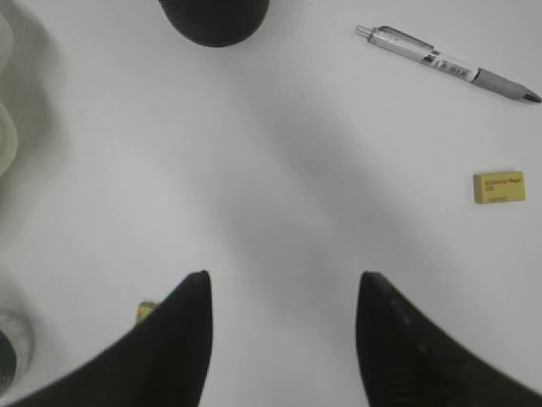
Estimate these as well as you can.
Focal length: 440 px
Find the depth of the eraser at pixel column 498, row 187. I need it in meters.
0.314 m.
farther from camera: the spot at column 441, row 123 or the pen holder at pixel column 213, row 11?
The spot at column 441, row 123.
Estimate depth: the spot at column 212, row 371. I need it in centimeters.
32.3 cm.
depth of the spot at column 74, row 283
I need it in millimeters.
316 mm.
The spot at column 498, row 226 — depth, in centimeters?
32.6 cm.
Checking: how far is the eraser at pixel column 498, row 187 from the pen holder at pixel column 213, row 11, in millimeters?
230 mm.
